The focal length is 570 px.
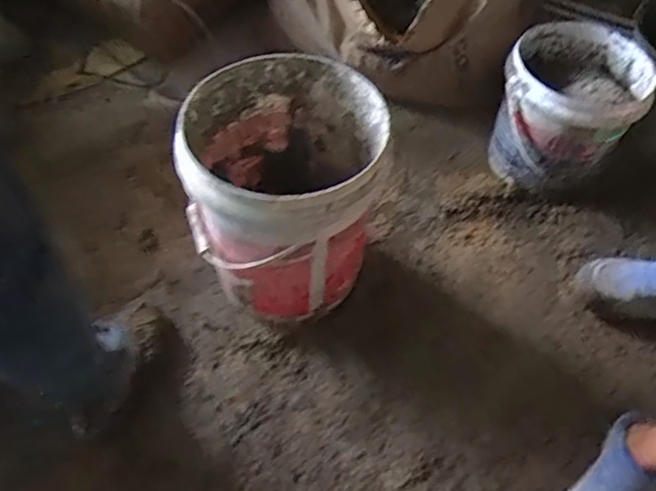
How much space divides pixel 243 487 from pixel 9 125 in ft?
3.007

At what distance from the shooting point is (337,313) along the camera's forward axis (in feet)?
3.281

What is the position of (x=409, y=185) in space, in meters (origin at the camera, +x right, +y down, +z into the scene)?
(0.171, -0.128, 1.192)

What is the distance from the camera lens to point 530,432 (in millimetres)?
886

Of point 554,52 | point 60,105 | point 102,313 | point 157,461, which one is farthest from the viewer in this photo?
point 60,105

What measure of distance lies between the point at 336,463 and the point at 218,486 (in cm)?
17.3

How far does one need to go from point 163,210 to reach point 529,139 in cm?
70.7

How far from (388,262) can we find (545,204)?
365 millimetres

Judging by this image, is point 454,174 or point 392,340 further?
point 454,174

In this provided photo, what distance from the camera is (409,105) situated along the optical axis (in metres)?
1.272

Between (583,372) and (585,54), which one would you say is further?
(585,54)

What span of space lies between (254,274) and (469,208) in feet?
1.710

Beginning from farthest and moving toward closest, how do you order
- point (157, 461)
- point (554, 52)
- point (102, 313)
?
point (554, 52), point (102, 313), point (157, 461)

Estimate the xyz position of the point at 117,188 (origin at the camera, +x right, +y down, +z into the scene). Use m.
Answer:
(-0.409, -0.112, 1.100)

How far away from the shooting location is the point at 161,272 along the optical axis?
3.295 feet

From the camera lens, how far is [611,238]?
1.121 meters

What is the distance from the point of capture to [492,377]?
0.940 m

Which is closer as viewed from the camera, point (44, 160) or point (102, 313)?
point (102, 313)

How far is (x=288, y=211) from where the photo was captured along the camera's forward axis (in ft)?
2.302

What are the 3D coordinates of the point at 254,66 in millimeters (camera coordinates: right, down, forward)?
(-111, -270, 849)

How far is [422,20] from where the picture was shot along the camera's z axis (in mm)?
1055

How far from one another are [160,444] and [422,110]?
0.894m

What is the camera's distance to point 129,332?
0.895 m
